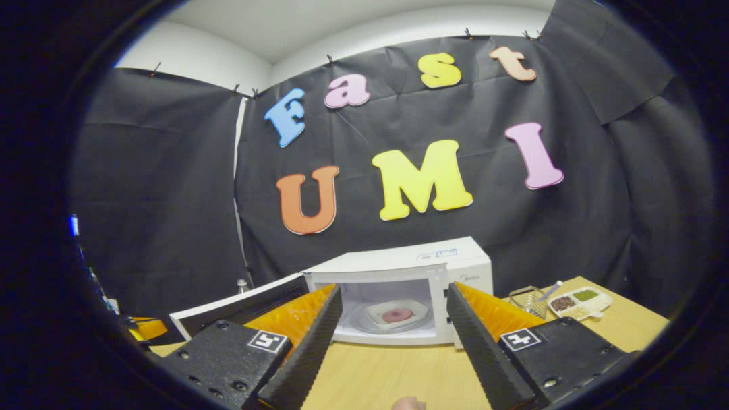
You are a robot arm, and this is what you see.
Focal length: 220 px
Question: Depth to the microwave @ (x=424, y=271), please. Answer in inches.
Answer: I'd say 14.9 inches.

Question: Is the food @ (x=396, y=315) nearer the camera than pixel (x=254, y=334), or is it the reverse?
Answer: Pixel (x=254, y=334) sits closer.

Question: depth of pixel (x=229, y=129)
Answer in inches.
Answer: The camera is 38.7 inches from pixel (x=229, y=129).

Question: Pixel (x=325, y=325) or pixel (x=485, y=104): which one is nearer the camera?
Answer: Closer: pixel (x=325, y=325)

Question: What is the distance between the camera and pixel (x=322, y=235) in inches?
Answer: Roughly 34.6 inches.

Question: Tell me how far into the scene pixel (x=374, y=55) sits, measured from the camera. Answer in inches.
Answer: 36.3 inches.

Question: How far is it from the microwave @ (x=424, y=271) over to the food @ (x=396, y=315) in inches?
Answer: About 9.9 inches.

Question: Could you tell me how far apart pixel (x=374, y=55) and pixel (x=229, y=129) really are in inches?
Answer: The distance is about 36.7 inches.

